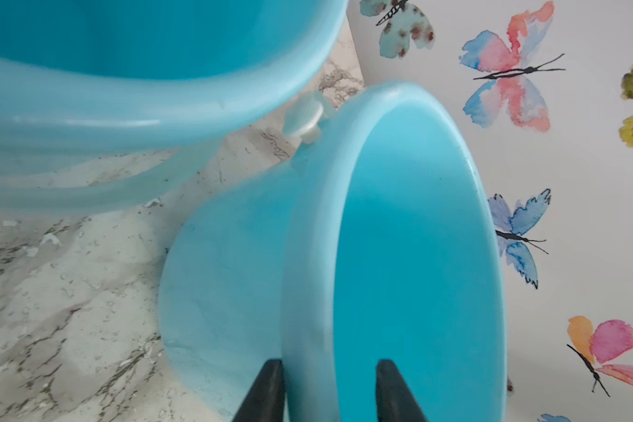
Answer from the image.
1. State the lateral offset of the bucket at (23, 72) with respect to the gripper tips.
Left: 5.1 cm.
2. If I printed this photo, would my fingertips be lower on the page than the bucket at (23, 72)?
Yes.
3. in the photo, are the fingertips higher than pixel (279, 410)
Yes.
